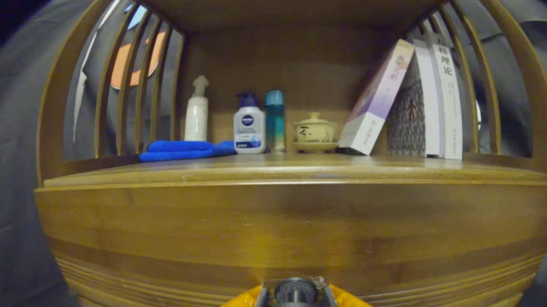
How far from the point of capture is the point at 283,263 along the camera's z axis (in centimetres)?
12.4

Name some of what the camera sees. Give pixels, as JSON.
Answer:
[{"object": "countertop", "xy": [293, 168]}]

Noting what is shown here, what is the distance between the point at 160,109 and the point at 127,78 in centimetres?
13.2

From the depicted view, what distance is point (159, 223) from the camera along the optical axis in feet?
0.432

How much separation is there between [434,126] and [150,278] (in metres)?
0.402

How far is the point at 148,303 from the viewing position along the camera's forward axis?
13.4cm

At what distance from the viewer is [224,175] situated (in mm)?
131

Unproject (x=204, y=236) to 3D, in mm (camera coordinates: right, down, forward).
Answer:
(-43, 56, 129)

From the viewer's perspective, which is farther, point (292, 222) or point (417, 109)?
point (417, 109)

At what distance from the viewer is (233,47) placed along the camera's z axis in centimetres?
48.9

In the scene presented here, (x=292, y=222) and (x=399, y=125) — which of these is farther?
(x=399, y=125)

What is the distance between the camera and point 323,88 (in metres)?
0.474

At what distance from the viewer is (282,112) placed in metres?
0.459

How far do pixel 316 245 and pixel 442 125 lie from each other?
30.3 cm

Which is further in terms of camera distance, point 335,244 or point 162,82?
point 162,82

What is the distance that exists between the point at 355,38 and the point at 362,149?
1.180ft

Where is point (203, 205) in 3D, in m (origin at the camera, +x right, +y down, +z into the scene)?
(-0.041, 0.033, 0.129)

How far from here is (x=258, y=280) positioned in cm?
12.5
